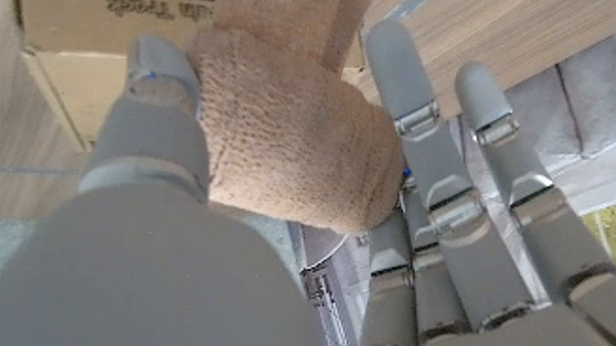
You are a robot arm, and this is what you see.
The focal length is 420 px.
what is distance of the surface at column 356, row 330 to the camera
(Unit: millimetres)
815 millimetres.
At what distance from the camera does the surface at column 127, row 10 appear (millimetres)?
Around 293 millimetres.
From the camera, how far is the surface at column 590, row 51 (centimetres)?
It's roughly 49.1 centimetres from the lens.
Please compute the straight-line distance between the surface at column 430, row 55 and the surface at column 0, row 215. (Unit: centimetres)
Just about 66.8 centimetres.
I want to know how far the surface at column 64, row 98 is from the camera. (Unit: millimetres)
It's roughly 318 millimetres from the lens.
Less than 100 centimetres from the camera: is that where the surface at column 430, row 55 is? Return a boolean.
true
